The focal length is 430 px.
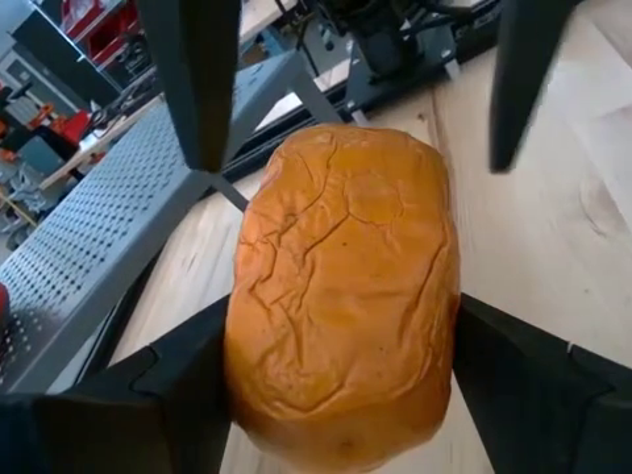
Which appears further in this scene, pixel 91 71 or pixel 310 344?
pixel 91 71

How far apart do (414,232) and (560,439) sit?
0.138ft

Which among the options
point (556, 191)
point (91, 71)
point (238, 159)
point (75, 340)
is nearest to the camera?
point (75, 340)

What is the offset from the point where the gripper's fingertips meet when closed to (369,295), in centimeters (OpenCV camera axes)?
(0.1, -0.9, -3.1)

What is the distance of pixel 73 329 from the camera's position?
177mm

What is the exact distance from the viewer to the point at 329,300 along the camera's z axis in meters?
0.08

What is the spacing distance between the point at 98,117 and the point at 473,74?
2356mm

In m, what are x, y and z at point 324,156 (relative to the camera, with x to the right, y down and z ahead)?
(0.002, -0.019, 0.098)

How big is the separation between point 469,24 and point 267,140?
0.27 meters

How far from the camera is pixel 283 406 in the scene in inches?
2.87

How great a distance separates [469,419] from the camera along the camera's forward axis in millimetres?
209

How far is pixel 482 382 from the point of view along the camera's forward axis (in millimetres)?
87

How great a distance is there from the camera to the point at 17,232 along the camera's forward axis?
286.9 centimetres

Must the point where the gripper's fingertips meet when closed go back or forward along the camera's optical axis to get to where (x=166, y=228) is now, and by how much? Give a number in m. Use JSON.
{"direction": "forward", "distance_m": 0.091}

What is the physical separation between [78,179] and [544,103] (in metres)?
2.93

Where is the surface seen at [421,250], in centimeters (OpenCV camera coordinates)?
(2.1, 0.3, 8.4)

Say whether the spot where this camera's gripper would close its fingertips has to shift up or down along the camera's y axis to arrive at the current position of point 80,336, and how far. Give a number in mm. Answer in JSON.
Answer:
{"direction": "down", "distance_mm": 22}

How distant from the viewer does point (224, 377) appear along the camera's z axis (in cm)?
8.3

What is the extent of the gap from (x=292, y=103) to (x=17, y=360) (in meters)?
0.49

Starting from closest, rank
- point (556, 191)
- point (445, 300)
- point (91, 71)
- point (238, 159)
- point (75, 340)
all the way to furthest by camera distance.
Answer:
point (445, 300), point (75, 340), point (556, 191), point (238, 159), point (91, 71)

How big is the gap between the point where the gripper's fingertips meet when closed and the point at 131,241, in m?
0.13

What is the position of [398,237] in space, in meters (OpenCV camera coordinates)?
(0.016, 0.000, 0.085)

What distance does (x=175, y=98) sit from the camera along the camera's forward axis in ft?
0.31

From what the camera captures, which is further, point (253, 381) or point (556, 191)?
point (556, 191)

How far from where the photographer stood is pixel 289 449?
0.248ft

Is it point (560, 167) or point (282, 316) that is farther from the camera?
point (560, 167)

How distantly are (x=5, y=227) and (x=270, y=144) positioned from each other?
3.05m
